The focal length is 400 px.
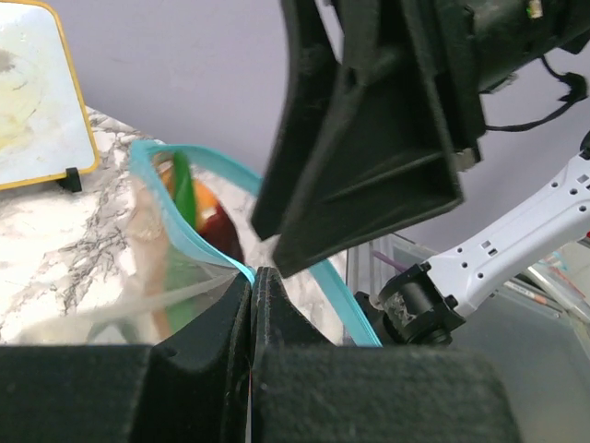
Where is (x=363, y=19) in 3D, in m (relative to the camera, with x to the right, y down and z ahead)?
(0.022, -0.065, 0.129)

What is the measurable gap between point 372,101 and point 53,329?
0.375 meters

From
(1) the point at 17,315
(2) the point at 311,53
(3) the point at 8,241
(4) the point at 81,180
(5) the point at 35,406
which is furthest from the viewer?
(4) the point at 81,180

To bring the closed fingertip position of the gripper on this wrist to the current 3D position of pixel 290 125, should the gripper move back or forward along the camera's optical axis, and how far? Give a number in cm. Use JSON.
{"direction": "forward", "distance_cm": 4.9}

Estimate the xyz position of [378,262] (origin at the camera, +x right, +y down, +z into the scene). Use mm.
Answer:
(141, 70, 687)

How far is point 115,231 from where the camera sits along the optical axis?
1.610 ft

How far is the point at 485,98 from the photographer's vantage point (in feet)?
2.028

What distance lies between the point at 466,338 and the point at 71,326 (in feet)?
1.858

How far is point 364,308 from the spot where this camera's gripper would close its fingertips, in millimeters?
456

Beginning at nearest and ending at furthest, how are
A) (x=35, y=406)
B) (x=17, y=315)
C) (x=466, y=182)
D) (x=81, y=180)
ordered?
(x=35, y=406), (x=17, y=315), (x=81, y=180), (x=466, y=182)

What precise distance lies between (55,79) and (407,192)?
1.609ft

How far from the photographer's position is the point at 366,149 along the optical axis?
6.16 inches

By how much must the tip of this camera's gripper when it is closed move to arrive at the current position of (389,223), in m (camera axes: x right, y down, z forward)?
(0.053, -0.019, 0.018)

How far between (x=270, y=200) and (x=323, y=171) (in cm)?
5.4

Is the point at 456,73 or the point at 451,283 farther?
the point at 451,283

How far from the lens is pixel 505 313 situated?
748 millimetres

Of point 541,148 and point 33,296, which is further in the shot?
point 541,148

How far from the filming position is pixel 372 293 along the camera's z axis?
1.982 feet

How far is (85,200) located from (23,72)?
0.538 ft

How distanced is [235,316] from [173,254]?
0.091 metres

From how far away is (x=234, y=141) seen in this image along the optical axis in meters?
0.717

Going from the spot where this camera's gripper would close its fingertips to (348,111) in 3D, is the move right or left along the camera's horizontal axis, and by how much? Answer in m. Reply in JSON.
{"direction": "right", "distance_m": 0.034}

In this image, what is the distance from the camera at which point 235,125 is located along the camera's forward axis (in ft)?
2.291

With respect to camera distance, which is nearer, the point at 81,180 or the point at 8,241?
the point at 8,241

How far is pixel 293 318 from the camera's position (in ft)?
0.307

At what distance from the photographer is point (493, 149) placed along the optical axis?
2.184 feet

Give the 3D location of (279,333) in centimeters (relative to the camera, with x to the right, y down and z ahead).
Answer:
(-0.3, 2.4, 8.4)
